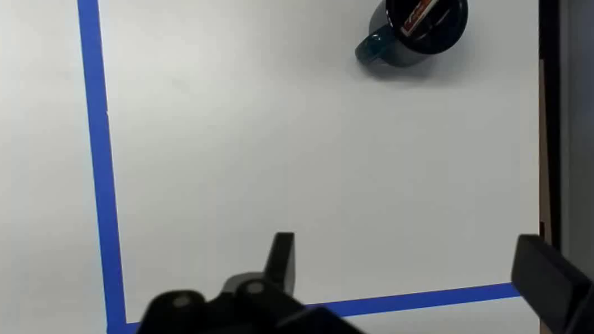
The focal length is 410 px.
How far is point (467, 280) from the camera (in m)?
0.62
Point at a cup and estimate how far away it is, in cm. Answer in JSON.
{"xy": [416, 27], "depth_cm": 51.2}
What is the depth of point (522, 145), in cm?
61.3
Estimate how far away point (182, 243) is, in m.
0.55
